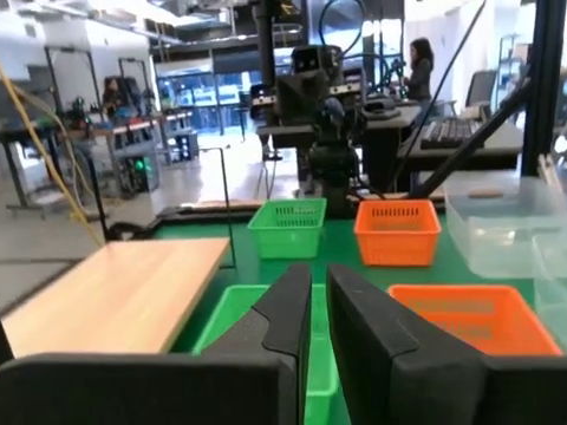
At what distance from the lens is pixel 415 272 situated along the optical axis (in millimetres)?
529

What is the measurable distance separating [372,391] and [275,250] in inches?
21.13

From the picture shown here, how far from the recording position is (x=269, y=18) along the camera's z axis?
1.159m

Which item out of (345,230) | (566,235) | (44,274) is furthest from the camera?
(44,274)

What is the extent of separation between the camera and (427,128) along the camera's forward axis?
1211 millimetres

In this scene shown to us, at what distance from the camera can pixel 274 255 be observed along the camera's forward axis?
607 millimetres

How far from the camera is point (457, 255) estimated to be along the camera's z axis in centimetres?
56.6

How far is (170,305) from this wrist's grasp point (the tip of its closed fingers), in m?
0.325

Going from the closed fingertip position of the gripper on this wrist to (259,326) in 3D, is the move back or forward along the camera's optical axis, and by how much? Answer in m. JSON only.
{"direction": "back", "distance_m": 0.041}

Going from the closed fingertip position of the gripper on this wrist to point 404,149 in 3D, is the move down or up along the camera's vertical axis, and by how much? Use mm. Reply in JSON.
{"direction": "up", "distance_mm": 195}

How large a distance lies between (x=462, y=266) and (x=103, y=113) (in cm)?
503.2

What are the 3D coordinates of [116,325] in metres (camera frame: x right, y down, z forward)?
(-0.163, 0.110, 0.368)

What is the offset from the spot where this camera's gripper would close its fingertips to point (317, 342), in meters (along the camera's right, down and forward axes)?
(0.026, 0.114, 0.283)

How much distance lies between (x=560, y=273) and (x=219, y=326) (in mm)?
429

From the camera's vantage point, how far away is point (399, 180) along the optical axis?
1.076 m

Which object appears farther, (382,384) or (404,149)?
(404,149)

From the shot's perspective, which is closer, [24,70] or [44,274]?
[44,274]

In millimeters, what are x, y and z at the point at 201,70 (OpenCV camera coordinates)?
(-1032, -1783, 4785)

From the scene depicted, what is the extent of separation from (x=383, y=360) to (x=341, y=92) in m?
0.545

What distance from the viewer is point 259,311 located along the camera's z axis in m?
0.075

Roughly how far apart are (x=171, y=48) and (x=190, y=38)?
0.290 meters

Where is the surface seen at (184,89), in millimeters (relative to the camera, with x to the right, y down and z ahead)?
(-1241, -1549, 4790)

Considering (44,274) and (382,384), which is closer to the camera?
(382,384)

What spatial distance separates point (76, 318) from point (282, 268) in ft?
0.941

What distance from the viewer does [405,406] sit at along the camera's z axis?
5.4 centimetres

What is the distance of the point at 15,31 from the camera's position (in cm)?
458.3

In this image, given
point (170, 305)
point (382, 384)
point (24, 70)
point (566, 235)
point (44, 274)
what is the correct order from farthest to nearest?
1. point (24, 70)
2. point (44, 274)
3. point (566, 235)
4. point (170, 305)
5. point (382, 384)
